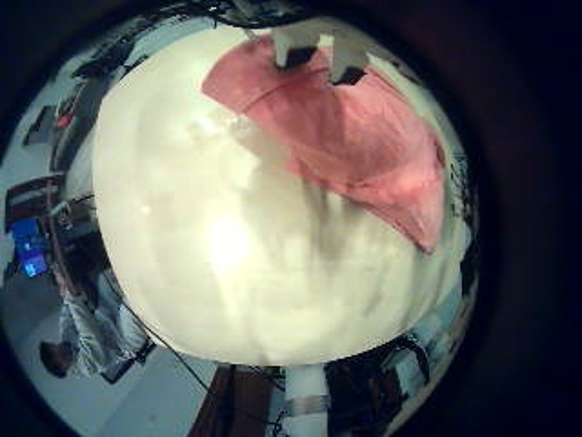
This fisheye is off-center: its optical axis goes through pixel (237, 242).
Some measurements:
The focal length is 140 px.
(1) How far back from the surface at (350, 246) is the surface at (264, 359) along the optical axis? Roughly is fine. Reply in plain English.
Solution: Compared with the surface at (350, 246), the surface at (264, 359) is farther from the lens by 9 centimetres.
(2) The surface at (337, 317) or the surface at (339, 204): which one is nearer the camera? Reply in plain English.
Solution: Weighing the surface at (337, 317) against the surface at (339, 204) for camera distance, the nearer is the surface at (339, 204).
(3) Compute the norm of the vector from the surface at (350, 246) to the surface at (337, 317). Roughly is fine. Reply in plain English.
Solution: The Euclidean distance from the surface at (350, 246) to the surface at (337, 317) measures 12 centimetres.
